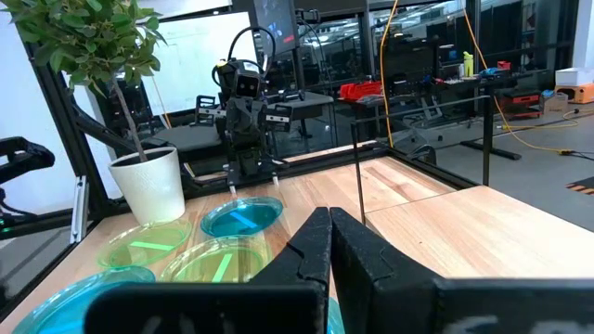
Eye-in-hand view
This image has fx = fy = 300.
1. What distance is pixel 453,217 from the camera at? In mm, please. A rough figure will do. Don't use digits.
four hundred twenty-two millimetres
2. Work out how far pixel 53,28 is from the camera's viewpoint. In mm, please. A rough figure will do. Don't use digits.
four hundred ninety-three millimetres
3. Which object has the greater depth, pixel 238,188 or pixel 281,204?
pixel 238,188
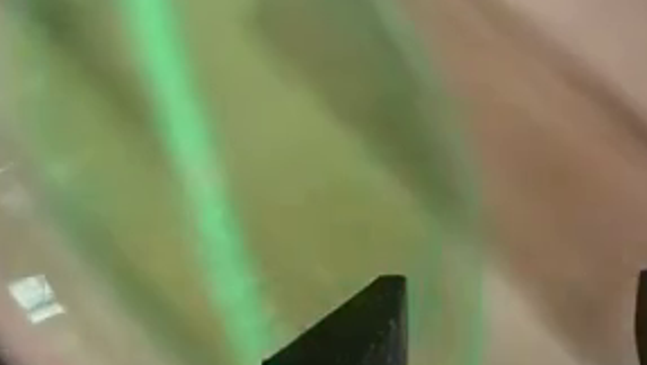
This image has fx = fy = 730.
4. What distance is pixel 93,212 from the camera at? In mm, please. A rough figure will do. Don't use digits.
two hundred ten millimetres
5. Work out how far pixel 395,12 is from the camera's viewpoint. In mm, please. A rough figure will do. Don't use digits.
one hundred twenty-seven millimetres
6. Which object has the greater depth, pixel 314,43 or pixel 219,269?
pixel 219,269
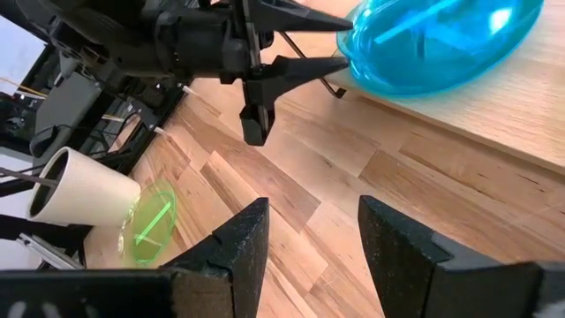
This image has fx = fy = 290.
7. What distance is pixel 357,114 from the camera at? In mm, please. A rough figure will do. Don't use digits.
three hundred forty millimetres
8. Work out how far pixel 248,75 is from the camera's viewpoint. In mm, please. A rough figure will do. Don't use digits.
two hundred forty millimetres
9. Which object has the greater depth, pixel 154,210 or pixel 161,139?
pixel 161,139
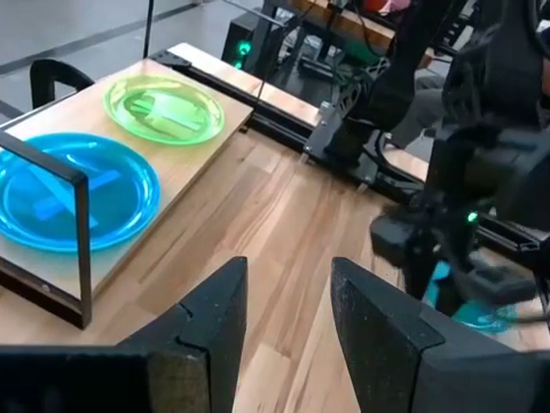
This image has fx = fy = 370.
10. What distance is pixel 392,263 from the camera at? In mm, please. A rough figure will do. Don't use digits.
three hundred sixty-four millimetres
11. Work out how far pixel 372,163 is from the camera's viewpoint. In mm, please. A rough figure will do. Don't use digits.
six hundred thirty millimetres
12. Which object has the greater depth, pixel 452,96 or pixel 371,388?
pixel 452,96
